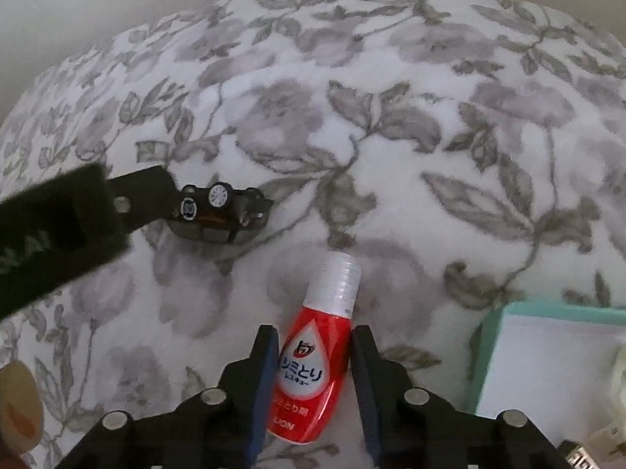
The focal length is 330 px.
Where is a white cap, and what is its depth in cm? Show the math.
Pixel: (332, 292)
Opposite edges: (311, 277), (358, 288)
Size in pixels = √((358 − 311)² + (288 − 277)²) = 48 px
Actual size ≈ 2.0 cm
Distance from the camera = focal length × actual size ÷ size in pixels = 330 × 2.0 ÷ 48 = 13.8 cm
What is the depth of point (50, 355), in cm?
17.6
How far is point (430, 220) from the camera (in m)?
0.145
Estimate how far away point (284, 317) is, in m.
0.147
